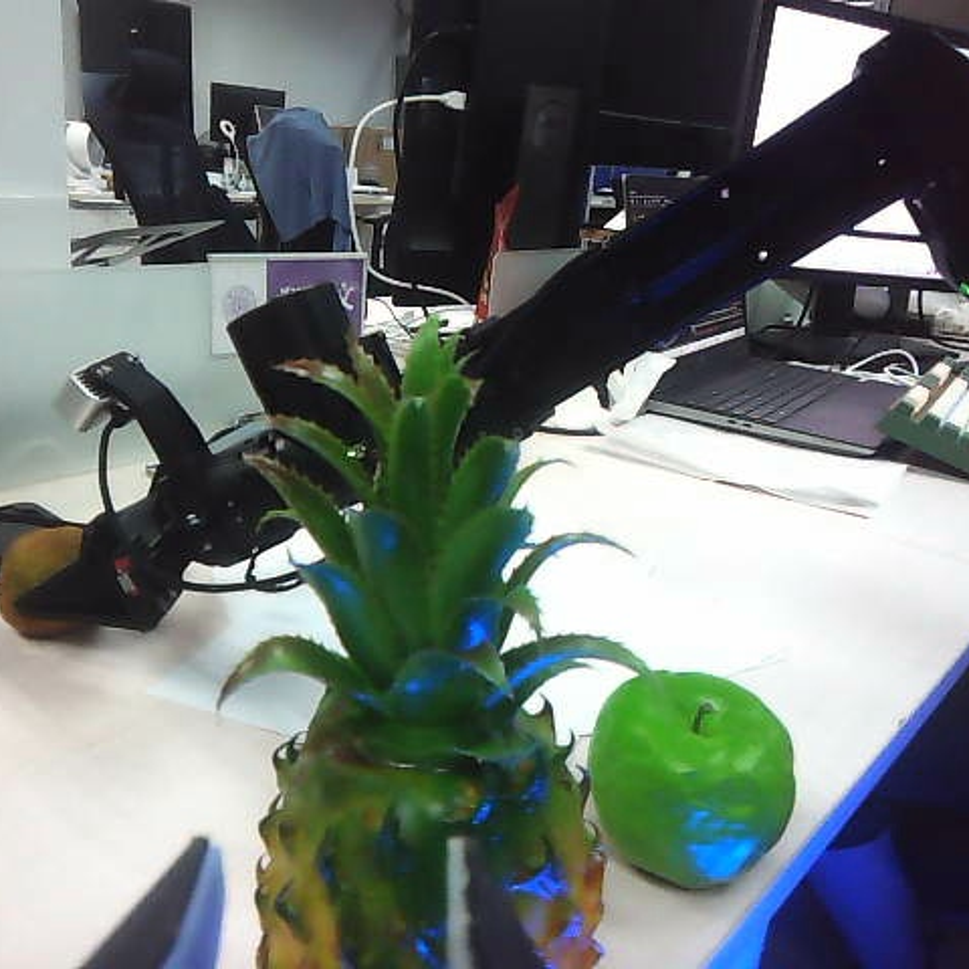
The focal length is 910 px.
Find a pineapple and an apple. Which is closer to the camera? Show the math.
Pineapple: pixel (420, 751), depth ~ 22.4 cm
Apple: pixel (691, 758), depth ~ 33.5 cm
Compare the depths: 22.4 < 33.5
Closer to the camera: pineapple
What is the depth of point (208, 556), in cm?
48.5
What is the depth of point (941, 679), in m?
0.523
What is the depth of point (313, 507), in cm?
23.0
